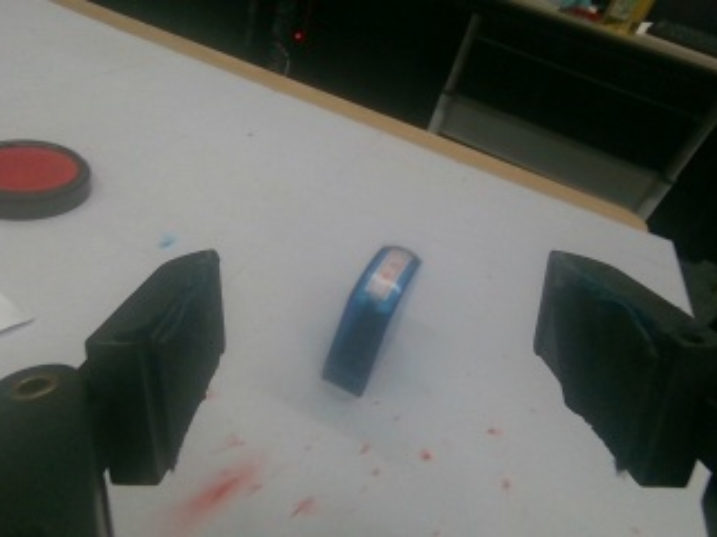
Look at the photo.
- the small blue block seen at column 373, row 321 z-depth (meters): 0.20
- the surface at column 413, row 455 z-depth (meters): 0.21
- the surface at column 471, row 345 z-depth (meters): 0.27
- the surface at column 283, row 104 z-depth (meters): 0.47
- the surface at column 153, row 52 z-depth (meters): 0.50
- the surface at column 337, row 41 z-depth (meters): 1.82
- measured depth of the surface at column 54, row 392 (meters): 0.06
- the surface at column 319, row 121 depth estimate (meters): 0.46
